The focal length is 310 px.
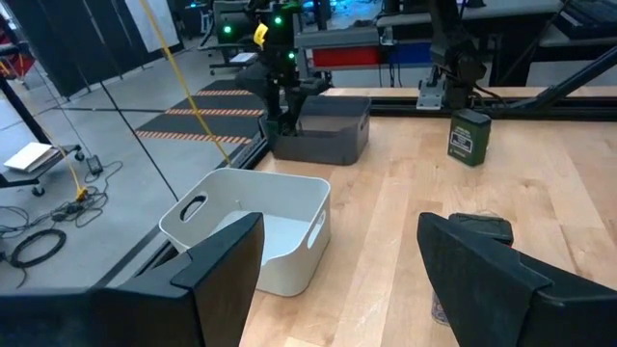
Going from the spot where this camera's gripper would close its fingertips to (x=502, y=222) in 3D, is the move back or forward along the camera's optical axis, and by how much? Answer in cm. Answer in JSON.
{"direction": "forward", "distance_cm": 19.5}

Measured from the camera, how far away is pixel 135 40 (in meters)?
5.222

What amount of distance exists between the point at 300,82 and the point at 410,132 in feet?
0.823

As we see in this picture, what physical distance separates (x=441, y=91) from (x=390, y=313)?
56.8 centimetres

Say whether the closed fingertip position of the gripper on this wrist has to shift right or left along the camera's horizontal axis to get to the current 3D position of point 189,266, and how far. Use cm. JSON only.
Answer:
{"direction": "left", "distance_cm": 3.7}

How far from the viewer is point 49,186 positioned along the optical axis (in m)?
2.510

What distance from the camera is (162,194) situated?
2198 mm

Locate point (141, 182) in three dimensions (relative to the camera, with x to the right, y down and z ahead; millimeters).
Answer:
(-1297, 47, 2367)

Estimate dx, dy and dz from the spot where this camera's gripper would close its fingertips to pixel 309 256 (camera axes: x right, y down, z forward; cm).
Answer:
(-1.2, 7.3, 24.9)

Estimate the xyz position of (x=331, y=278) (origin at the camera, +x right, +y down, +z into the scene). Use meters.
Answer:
(0.024, 0.123, 0.379)

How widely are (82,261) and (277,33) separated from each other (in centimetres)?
187.3

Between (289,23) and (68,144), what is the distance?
12.002 ft

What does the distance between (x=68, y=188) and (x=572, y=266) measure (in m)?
3.055

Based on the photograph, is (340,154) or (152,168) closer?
(340,154)

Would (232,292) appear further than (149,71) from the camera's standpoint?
No

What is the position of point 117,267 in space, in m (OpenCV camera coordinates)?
(-1.038, 0.487, 1.653)

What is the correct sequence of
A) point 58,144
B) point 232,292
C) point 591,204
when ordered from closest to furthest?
point 232,292 → point 591,204 → point 58,144

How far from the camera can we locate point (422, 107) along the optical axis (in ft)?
2.239

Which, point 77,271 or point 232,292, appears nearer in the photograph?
point 232,292

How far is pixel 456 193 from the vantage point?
18.48 inches

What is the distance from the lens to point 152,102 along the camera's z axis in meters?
4.002

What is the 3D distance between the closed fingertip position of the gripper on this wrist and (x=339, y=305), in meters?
0.268

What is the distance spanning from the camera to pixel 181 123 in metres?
3.255

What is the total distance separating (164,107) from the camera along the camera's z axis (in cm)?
375.0

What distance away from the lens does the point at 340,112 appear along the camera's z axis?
0.637m

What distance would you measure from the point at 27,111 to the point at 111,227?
1.988 meters

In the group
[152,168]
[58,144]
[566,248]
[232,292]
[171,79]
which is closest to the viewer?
[232,292]
